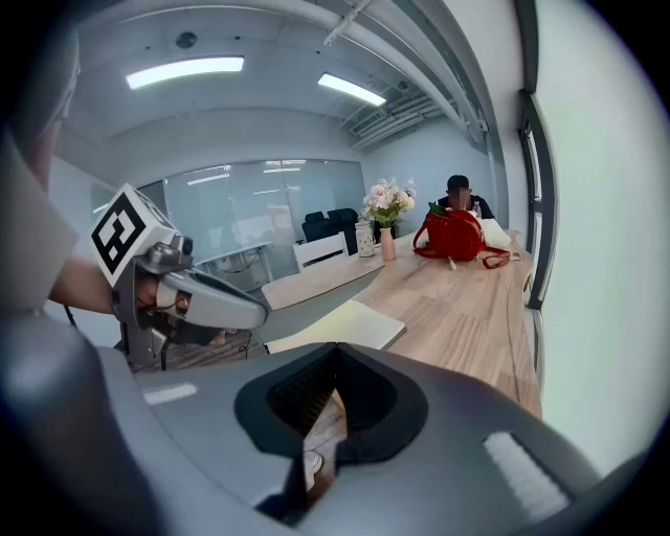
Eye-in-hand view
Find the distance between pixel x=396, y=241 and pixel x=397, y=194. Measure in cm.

Approximately 50.2 cm.

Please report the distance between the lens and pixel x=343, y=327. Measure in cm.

Close to 27.4 cm.

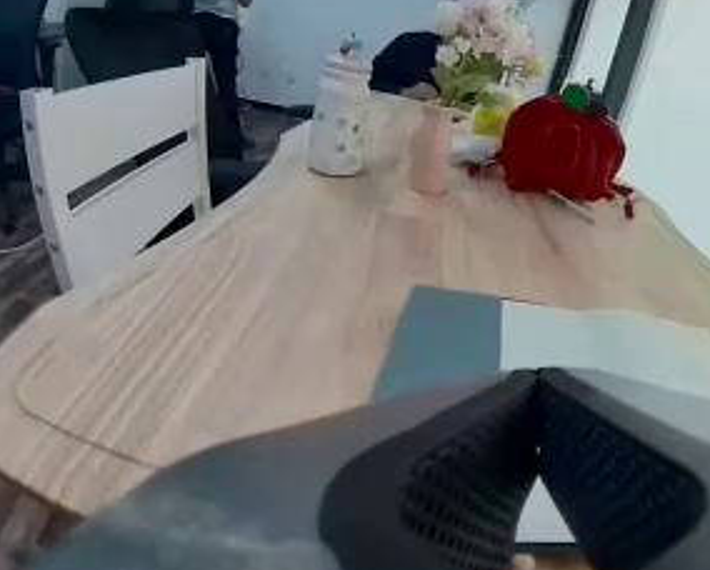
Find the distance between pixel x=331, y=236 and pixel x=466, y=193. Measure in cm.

Approximately 24.9 cm.

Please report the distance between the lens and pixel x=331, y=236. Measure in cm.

Close to 41.5 cm.

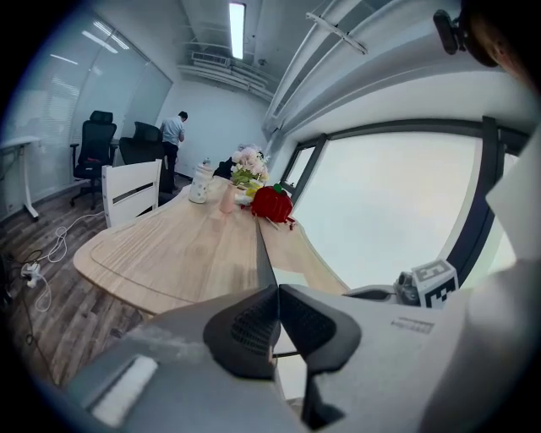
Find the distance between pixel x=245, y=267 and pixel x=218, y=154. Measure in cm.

Approximately 345.2 cm.

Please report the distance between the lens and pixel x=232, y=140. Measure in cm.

Close to 289.8 cm.

